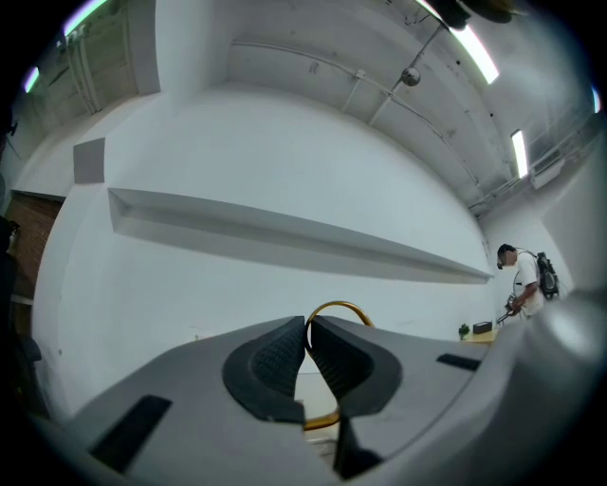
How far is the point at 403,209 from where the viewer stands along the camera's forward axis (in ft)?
2.63

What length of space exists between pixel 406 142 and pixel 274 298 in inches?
93.61

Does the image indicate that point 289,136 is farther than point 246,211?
Yes

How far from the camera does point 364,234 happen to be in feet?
1.98

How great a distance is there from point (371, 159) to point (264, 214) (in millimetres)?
927

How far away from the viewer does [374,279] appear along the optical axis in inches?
28.14

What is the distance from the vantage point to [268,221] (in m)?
0.56

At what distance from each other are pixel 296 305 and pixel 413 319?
30.30 inches

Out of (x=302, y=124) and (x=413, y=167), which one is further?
(x=413, y=167)

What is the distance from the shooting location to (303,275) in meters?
0.61

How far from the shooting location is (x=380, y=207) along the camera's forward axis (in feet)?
2.35

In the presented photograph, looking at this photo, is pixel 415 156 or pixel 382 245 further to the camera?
pixel 415 156

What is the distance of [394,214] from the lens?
0.73 metres

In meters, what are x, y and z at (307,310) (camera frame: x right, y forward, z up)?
(0.013, 0.555, -0.279)

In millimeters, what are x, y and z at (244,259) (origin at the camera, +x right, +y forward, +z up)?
(-246, 555, -67)

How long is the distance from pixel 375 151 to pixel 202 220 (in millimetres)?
1349

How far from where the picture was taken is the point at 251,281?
533 mm

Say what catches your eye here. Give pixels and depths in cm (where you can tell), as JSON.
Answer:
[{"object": "person", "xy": [527, 275]}, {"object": "gold hook", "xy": [339, 308], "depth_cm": 59.8}]
